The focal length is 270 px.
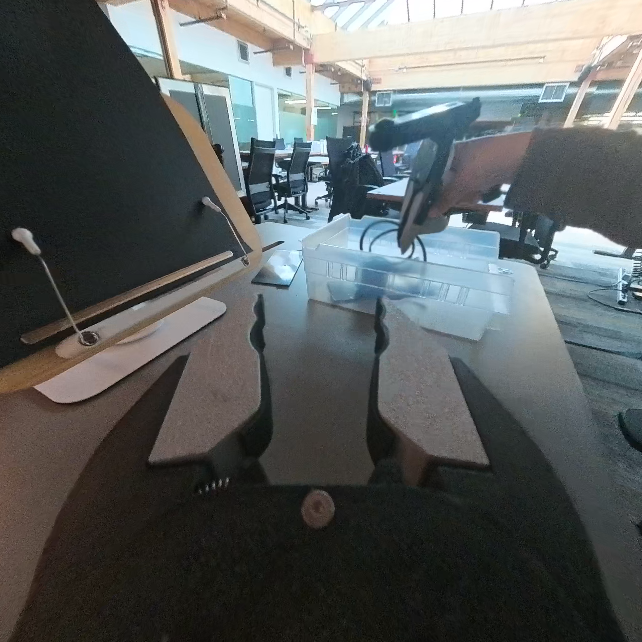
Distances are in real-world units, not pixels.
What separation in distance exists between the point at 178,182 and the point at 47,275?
18.3cm

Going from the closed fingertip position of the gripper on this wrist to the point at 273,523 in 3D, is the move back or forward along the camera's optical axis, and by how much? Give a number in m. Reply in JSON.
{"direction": "back", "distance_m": 0.105}

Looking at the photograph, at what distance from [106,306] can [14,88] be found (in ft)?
0.625

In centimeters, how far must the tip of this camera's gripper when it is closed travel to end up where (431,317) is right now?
27.5

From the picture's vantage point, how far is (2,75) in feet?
0.714

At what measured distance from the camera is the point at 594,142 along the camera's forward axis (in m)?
0.280

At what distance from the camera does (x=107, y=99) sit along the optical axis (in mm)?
278

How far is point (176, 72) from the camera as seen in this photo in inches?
173.65

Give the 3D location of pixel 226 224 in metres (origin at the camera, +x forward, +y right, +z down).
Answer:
(0.363, -0.127, -0.130)

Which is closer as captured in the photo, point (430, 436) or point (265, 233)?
point (430, 436)

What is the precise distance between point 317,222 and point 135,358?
3.908 metres

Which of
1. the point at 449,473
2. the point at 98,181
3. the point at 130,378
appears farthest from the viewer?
the point at 130,378

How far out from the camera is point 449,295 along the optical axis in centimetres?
34.9

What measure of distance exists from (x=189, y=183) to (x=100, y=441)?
11.48 inches

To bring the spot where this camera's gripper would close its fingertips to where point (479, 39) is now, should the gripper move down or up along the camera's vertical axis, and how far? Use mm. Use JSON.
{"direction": "up", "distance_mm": 4928}

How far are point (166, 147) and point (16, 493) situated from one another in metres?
0.356

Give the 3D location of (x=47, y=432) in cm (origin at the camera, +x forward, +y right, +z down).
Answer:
(24.1, -24.4, 10.0)

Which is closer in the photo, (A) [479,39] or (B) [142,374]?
(B) [142,374]

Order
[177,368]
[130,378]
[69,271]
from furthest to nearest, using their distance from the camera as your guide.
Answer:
[130,378] > [69,271] > [177,368]

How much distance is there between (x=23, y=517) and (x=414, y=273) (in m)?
0.418

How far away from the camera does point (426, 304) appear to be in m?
0.372

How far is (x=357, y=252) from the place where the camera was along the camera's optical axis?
36.9 cm

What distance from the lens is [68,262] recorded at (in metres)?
0.220

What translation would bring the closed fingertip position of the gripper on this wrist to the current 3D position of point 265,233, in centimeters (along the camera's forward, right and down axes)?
(62.3, -15.9, -23.6)

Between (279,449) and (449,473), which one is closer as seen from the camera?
(449,473)

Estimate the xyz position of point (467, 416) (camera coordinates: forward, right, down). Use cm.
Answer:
(7.2, 3.9, 2.5)

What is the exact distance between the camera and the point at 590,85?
4719 mm
